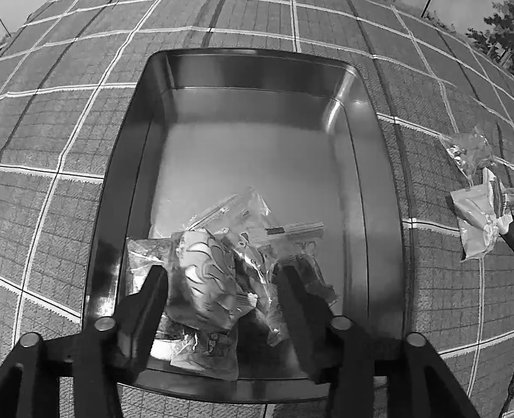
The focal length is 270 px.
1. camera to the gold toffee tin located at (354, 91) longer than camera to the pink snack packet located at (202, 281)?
yep
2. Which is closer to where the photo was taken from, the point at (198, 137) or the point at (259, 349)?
the point at (259, 349)
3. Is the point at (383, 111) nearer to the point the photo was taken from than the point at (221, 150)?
nope
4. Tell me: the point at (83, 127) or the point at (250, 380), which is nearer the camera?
the point at (250, 380)
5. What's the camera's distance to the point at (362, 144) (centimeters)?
about 20.0 cm
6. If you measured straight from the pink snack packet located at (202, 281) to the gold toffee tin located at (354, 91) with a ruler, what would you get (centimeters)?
about 18.8 cm
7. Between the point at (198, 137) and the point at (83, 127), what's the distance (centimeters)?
about 11.8 cm
